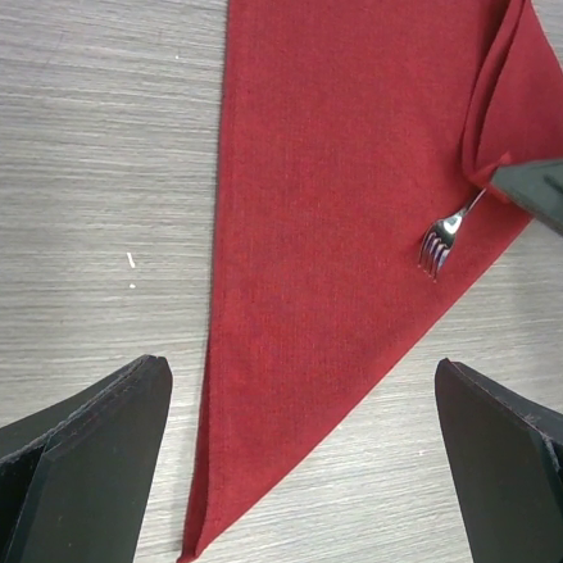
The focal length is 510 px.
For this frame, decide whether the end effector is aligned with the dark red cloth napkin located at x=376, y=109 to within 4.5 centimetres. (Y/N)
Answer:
N
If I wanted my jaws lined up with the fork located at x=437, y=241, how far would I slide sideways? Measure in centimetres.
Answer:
11 centimetres to the right
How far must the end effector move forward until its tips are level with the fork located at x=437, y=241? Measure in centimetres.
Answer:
23 centimetres
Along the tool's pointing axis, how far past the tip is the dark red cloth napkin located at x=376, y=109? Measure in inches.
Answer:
12 inches
